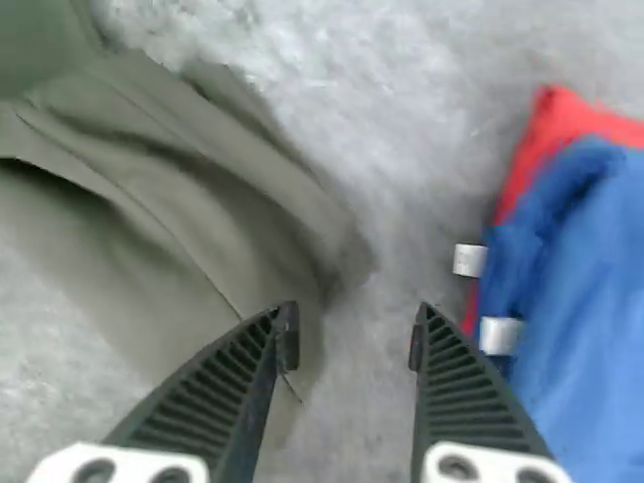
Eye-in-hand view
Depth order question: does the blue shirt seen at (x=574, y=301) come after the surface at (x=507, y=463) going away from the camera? Yes
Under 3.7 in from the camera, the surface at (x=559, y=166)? No
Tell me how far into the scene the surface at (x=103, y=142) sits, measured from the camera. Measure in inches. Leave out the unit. 7.1
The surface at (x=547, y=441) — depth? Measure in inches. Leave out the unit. 7.4
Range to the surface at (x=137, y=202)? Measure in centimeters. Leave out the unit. 18.4
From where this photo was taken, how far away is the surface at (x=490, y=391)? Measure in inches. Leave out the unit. 3.7
